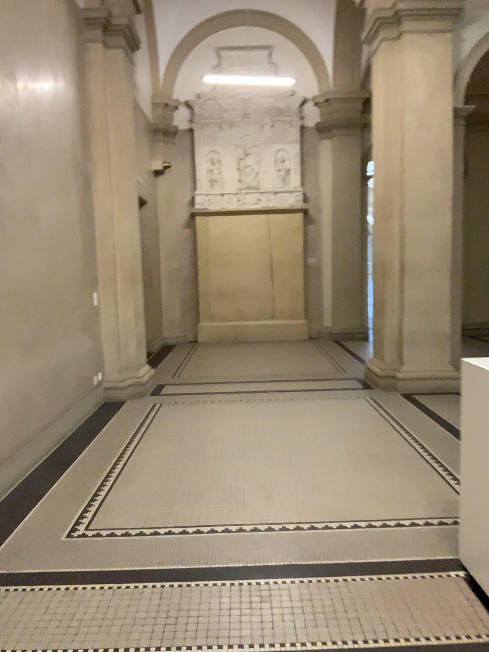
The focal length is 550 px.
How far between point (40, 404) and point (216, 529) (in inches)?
76.6

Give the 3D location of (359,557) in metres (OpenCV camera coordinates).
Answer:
(0.56, 1.15, 2.69)

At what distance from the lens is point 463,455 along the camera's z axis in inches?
98.2

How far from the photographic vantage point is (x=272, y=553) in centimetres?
275

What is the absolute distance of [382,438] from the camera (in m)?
4.48

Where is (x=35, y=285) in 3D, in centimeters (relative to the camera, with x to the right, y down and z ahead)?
(-163, -30, 425)

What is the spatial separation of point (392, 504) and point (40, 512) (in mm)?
2109

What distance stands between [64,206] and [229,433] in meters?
2.51

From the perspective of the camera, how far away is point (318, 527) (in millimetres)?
2994

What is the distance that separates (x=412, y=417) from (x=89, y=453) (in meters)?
2.84

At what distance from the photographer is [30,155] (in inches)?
164

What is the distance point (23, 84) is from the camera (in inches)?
159

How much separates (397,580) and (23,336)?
296cm

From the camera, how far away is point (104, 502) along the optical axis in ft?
11.2

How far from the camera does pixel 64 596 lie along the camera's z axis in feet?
8.02

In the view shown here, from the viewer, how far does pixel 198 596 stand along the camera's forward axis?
7.91ft

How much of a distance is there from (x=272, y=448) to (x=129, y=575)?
6.28ft

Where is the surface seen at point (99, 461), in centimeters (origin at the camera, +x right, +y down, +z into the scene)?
(-111, 104, 415)
